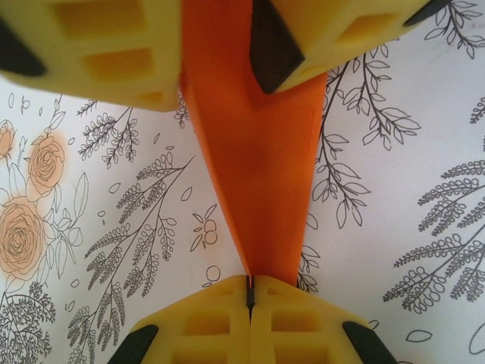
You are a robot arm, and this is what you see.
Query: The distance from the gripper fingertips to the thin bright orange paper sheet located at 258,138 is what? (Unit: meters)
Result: 0.049 metres
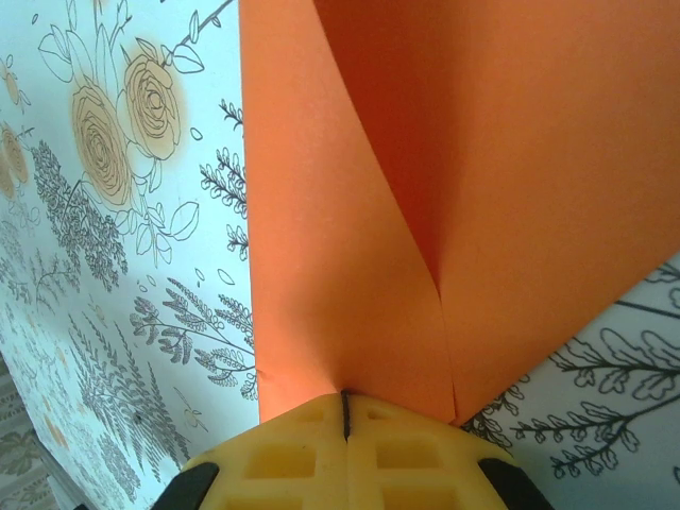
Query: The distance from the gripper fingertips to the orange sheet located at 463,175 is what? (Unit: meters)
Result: 0.060 metres
